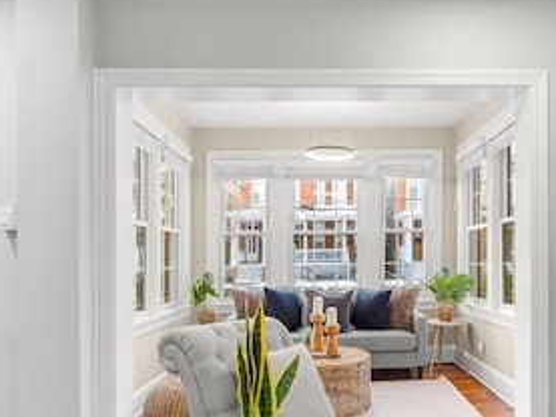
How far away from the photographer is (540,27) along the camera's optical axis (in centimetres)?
342

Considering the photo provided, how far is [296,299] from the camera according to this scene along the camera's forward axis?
5.94 metres

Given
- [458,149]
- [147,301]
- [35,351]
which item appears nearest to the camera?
[35,351]

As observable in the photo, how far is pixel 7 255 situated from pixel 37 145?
0.66 m

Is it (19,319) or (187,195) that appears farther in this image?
(187,195)

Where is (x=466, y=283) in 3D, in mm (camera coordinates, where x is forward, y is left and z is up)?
(5720, -1913, -761)

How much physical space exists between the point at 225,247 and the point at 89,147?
11.3 ft

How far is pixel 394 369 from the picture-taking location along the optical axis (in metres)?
5.69

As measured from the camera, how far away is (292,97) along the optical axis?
3.68 meters

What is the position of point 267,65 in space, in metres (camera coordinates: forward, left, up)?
(3.55, 0.03, 0.81)

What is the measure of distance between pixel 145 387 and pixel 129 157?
73.3 inches

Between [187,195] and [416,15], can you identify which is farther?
[187,195]

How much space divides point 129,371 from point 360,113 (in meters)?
3.58

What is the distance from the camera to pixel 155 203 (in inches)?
212

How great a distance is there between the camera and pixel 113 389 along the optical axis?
135 inches

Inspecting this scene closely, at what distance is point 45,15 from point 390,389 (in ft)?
12.1

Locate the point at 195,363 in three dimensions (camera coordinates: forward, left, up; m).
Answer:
(1.98, 0.27, -0.52)

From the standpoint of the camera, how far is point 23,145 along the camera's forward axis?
3.42m

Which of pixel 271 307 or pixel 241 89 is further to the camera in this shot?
pixel 271 307

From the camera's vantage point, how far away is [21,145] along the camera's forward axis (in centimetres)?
342

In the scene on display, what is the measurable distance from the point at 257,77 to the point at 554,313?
87.1 inches

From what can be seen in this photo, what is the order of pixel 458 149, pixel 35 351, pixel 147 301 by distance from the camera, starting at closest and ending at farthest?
1. pixel 35 351
2. pixel 147 301
3. pixel 458 149

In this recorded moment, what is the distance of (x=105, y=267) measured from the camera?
3.48 metres
